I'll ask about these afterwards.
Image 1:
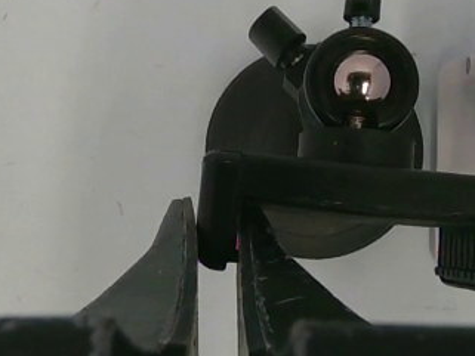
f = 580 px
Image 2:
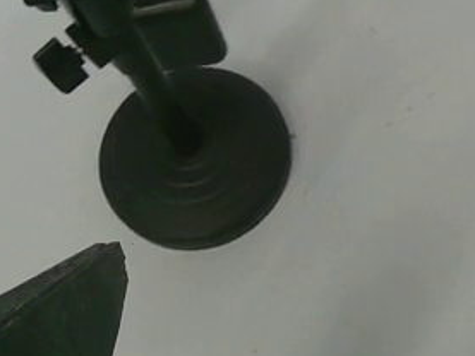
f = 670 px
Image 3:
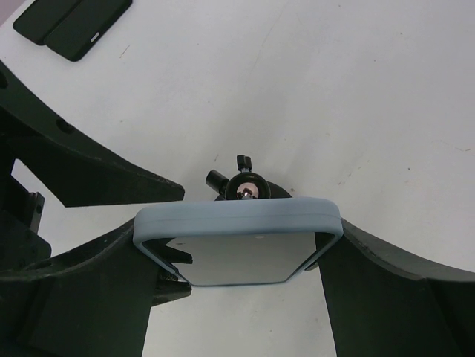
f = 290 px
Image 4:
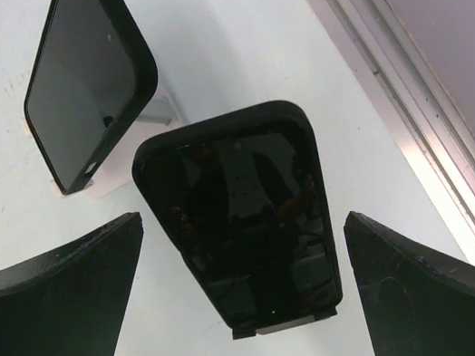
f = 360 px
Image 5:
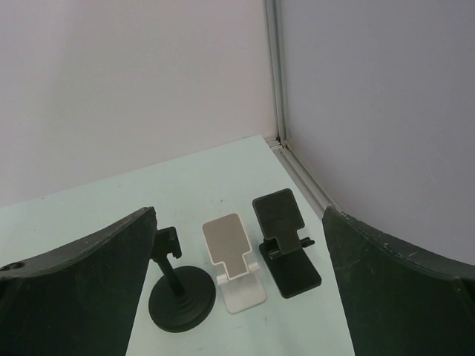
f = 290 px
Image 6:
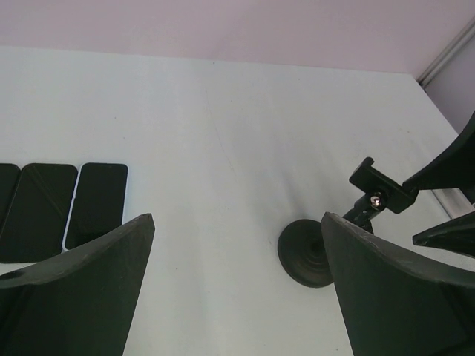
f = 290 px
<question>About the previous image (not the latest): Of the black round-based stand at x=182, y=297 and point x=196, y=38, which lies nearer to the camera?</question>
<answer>the black round-based stand at x=182, y=297</answer>
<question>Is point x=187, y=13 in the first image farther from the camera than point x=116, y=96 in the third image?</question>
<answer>nope</answer>
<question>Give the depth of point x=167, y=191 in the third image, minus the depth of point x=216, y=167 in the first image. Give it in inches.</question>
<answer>2.3 inches</answer>
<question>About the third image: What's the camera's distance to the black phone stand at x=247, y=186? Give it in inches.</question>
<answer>7.0 inches</answer>
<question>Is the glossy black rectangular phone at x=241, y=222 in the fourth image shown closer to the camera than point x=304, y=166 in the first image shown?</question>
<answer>nope</answer>
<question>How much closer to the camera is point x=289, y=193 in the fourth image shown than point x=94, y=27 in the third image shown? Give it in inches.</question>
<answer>12.0 inches</answer>
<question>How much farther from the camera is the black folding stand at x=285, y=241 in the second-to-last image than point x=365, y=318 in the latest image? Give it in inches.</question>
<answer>14.1 inches</answer>
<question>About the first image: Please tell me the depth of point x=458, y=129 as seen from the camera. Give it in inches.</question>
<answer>12.1 inches</answer>
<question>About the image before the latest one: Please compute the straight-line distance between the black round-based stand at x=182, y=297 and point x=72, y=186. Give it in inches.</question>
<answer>20.5 inches</answer>
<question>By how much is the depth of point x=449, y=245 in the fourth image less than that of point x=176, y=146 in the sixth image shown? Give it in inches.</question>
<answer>9.5 inches</answer>
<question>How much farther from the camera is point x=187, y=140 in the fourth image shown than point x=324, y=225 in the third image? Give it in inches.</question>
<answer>1.7 inches</answer>
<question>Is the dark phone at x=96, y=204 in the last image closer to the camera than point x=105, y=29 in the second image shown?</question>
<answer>nope</answer>
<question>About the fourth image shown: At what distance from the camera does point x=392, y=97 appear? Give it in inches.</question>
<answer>12.6 inches</answer>
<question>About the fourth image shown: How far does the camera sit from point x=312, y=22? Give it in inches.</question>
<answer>12.1 inches</answer>
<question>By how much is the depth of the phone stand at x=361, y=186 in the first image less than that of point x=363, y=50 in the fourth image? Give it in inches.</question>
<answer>7.8 inches</answer>
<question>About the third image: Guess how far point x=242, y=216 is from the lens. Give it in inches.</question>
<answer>3.7 inches</answer>
